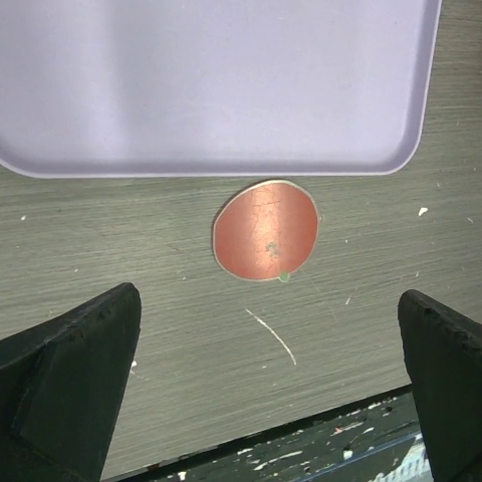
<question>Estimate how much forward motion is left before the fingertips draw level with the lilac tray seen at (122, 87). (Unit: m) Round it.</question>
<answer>~0.16m.</answer>
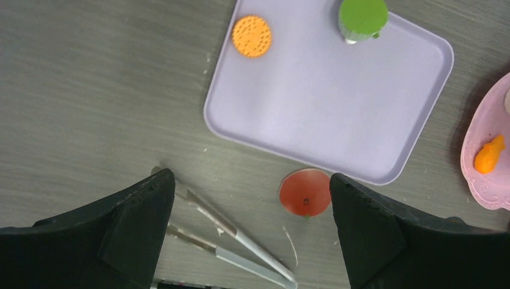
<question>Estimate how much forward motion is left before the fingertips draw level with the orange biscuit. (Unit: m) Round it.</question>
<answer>~0.22m.</answer>
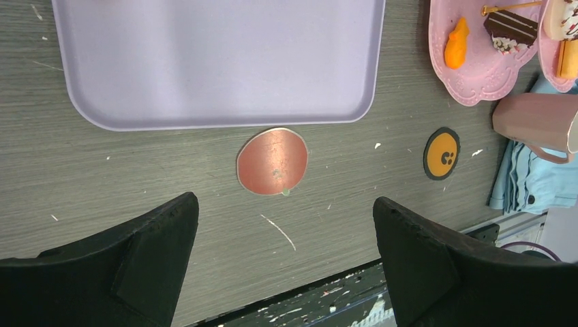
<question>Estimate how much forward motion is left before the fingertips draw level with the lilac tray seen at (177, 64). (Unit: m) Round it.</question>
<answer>~0.16m.</answer>
